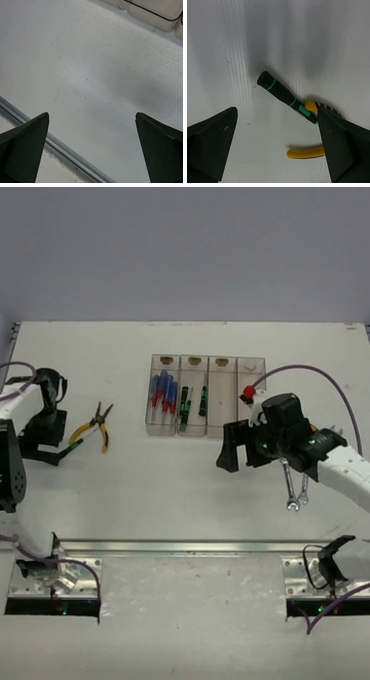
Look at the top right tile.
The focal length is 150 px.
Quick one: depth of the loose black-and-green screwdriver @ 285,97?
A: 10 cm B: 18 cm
B
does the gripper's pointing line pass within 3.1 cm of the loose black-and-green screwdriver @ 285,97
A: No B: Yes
B
